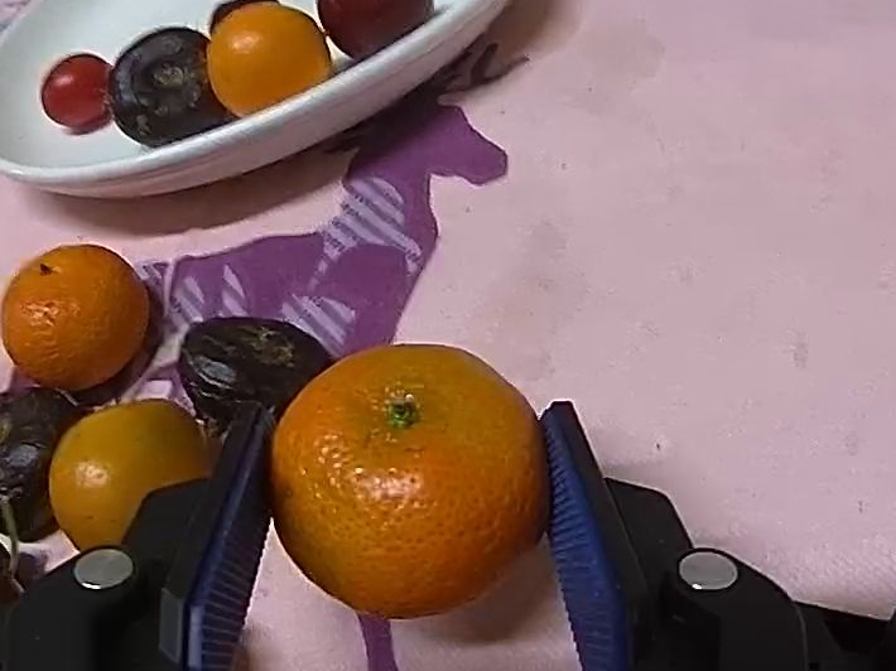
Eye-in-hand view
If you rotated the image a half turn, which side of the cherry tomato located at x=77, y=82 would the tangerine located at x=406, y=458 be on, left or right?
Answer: Left
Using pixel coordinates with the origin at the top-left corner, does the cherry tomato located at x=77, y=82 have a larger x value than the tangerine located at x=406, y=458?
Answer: No
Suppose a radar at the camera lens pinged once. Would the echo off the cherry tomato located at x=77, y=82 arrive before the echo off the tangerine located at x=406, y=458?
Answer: No
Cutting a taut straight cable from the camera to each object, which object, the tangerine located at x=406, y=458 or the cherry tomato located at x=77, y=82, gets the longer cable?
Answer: The cherry tomato
